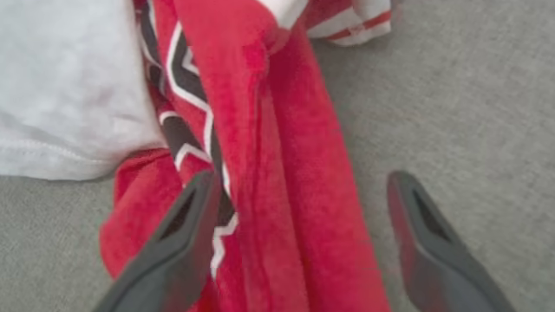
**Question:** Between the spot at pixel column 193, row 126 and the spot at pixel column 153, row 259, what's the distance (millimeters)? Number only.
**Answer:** 56

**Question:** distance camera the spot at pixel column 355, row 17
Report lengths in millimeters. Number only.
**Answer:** 153

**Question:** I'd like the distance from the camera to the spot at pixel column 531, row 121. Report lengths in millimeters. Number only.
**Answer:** 142

